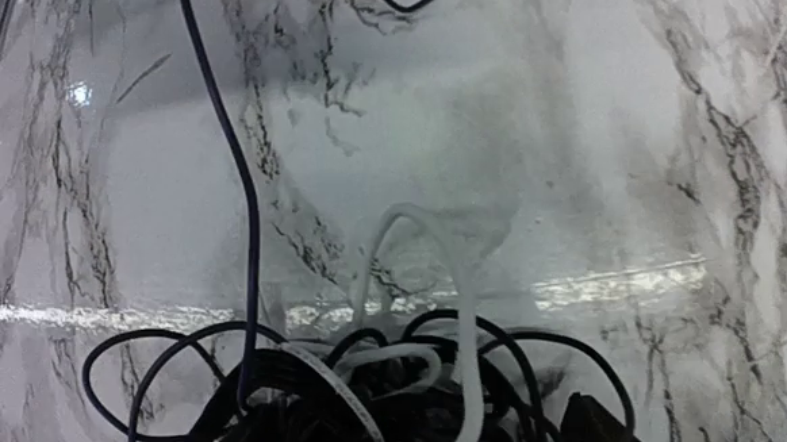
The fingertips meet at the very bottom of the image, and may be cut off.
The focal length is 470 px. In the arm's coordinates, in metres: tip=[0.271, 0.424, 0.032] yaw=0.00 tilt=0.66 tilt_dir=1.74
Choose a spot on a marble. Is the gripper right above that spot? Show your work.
Marble: pixel (632, 130)
Where the gripper would land: (428, 423)
Offset right in the image ≈ 0.055 m
Offset up in the image ≈ 0.071 m
Image right, in the arm's axes = (cos(yaw), sin(yaw)) = (cos(0.00), sin(0.00)) = (1.000, 0.000)
Image up, in the arm's axes = (-sin(yaw), cos(yaw)) = (0.000, 1.000)
Move = offset right × image right + offset up × image up = 0.055 × (1.000, 0.000) + 0.071 × (0.000, 1.000) = (0.055, 0.071) m
Target = tip + move = (0.271, 0.424) + (0.055, 0.071) = (0.326, 0.495) m
Length of the move = √(0.055² + 0.071²) = 0.090 m
Lined up (within 0.02 m)? 0.090 ≥ 0.02, so no
